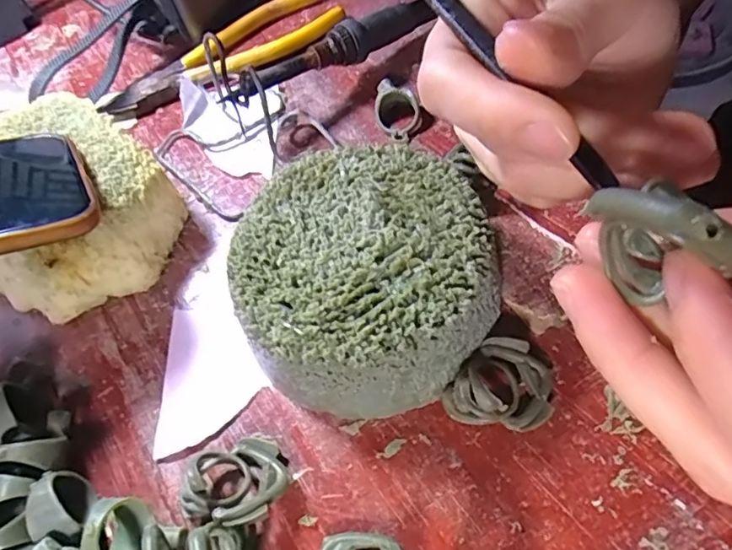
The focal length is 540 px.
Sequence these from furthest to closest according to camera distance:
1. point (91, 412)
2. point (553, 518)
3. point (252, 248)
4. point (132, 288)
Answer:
point (132, 288)
point (91, 412)
point (252, 248)
point (553, 518)

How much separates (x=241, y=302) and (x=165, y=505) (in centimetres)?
8.4

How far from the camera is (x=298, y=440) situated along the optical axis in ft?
0.692

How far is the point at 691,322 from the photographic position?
0.330ft

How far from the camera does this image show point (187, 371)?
23.3cm

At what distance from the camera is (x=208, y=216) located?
0.912 ft

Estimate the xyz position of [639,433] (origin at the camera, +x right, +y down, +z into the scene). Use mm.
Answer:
(98, 57, 193)

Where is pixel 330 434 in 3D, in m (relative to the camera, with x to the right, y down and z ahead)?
(-0.014, 0.062, 0.210)

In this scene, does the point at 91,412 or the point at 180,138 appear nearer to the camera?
the point at 91,412

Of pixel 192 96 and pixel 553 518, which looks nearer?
pixel 553 518

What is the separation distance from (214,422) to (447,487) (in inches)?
3.77

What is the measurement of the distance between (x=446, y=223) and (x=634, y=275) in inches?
3.53

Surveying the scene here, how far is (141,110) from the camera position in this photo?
32.4 cm

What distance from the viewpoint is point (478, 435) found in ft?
0.660

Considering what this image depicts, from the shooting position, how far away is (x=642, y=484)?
0.606 ft

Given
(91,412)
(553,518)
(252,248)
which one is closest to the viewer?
(553,518)

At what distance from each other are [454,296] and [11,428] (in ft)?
0.588

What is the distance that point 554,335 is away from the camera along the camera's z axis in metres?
0.217

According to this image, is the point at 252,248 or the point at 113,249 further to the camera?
the point at 113,249

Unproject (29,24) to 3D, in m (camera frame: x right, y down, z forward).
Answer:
(-0.243, -0.180, 0.388)

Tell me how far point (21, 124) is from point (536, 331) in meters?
0.268

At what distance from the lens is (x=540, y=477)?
191 mm
